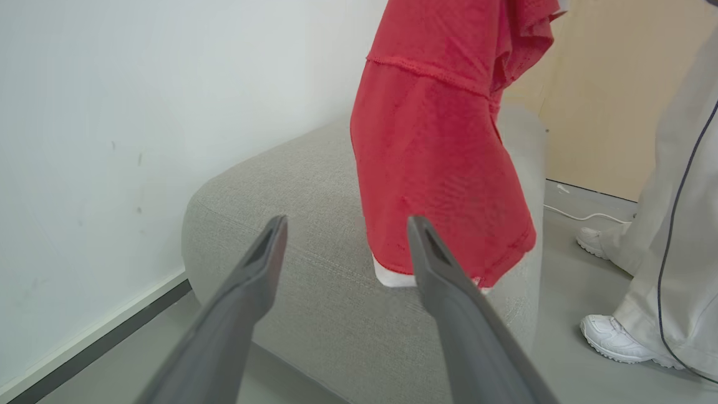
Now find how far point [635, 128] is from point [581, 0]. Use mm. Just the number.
552
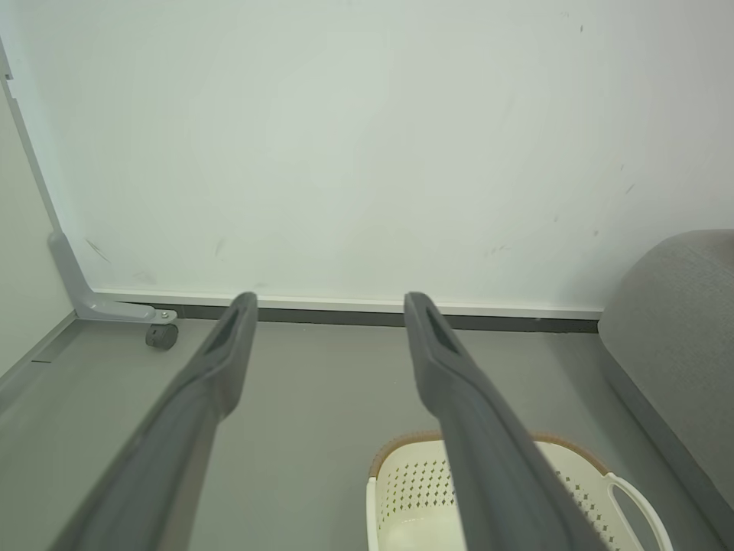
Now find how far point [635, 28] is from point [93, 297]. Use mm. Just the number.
1038
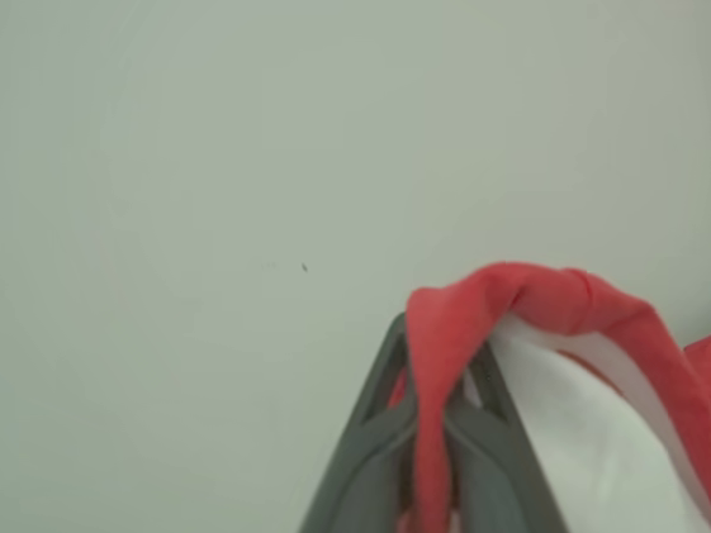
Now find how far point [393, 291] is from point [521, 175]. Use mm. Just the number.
215
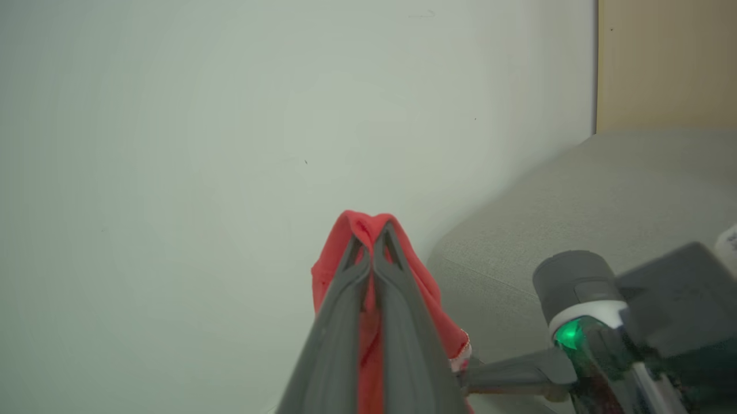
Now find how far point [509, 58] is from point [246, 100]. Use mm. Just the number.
816
